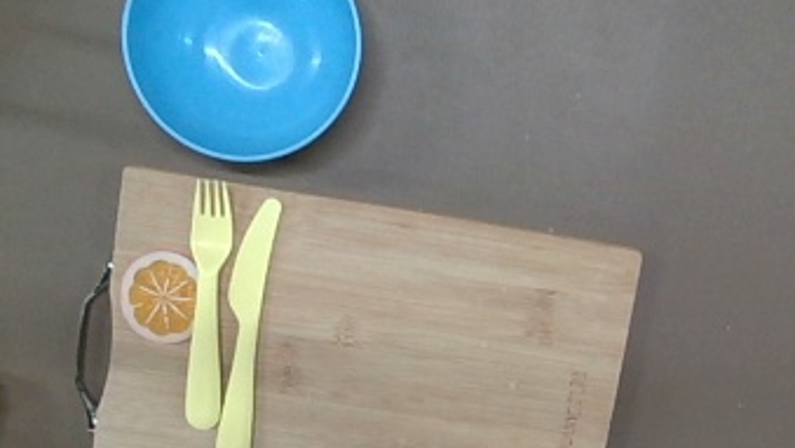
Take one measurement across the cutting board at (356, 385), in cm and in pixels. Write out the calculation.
Actual size ≈ 32.5 cm
Opposite edges: (113, 346), (609, 426)
Size in pixels = √((609 − 113)² + (426 − 346)²) = 502 px
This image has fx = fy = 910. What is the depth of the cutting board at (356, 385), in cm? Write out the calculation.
Distance from the camera = focal length × actual size / size in pixels = 910 × 32.5 / 502 = 58.9 cm
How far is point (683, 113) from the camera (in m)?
0.587
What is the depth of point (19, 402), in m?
0.597
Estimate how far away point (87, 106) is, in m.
0.572
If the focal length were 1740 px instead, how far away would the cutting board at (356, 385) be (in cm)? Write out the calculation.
Distance from the camera = focal length × actual size / size in pixels = 1740 × 32.5 / 502 = 112.6 cm
